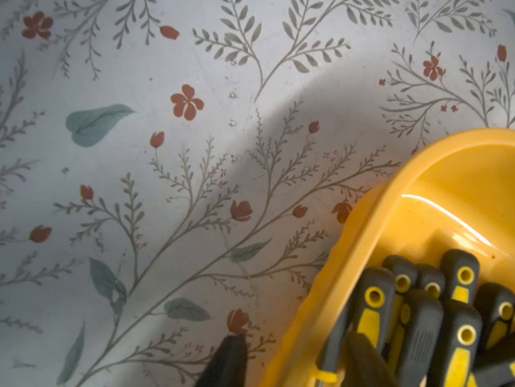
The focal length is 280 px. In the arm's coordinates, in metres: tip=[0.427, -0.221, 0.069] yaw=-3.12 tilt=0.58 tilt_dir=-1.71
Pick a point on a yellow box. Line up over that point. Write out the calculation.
Yellow box: at (493, 195)
Where the gripper would land: (291, 348)
Error right in the image: about 0.093 m
Error up in the image: about 0.051 m
Image right, in the arm's axes = (cos(yaw), sin(yaw)) = (cos(-3.12), sin(-3.12)) = (-1.000, -0.022)
Image up, in the arm's axes = (-sin(yaw), cos(yaw)) = (0.022, -1.000)
Move = error right * image right + error up * image up = 0.093 * (-1.000, -0.022) + 0.051 * (0.022, -1.000) = (-0.092, -0.053) m
New position = tip + move = (0.427, -0.221) + (-0.092, -0.053) = (0.335, -0.274) m
Distance to move = sqrt((-0.092)^2 + (-0.053)^2) = 0.106 m
Lined up already (within 0.02 m)? 0.106 >= 0.02, so no
